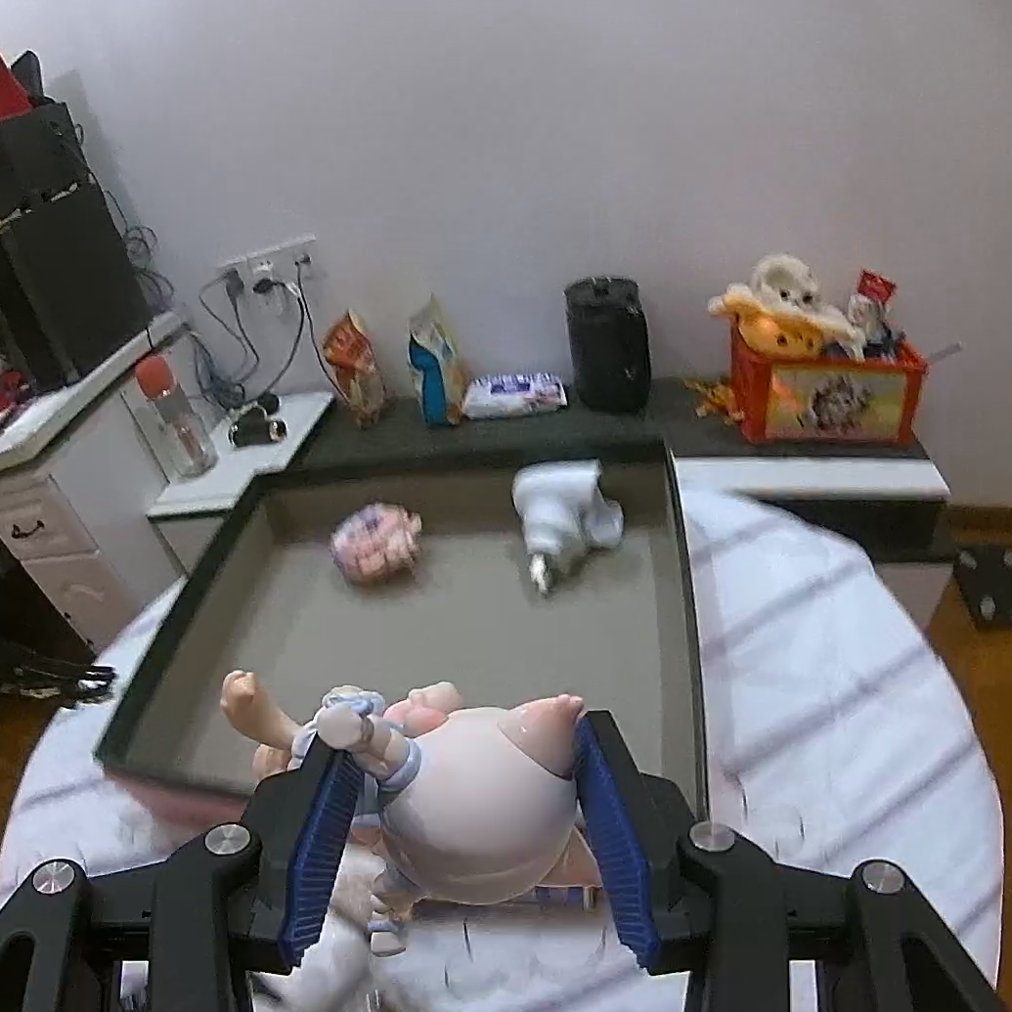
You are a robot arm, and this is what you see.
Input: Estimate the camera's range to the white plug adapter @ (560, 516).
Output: 329 mm
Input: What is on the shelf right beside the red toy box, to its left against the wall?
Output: a black cylindrical container
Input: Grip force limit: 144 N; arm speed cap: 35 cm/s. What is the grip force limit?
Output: 144 N
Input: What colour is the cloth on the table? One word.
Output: White
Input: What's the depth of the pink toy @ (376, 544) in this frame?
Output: 366 mm
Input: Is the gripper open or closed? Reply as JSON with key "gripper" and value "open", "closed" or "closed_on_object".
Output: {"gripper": "closed_on_object"}
